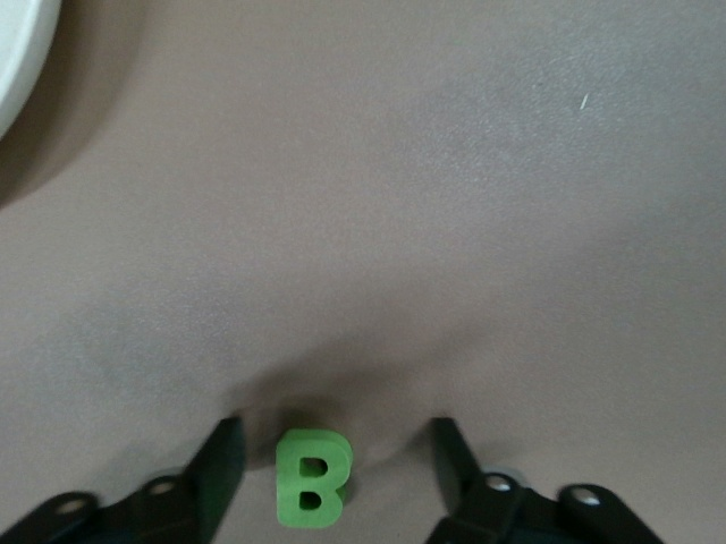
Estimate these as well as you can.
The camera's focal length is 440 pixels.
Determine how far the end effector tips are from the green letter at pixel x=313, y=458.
17 mm
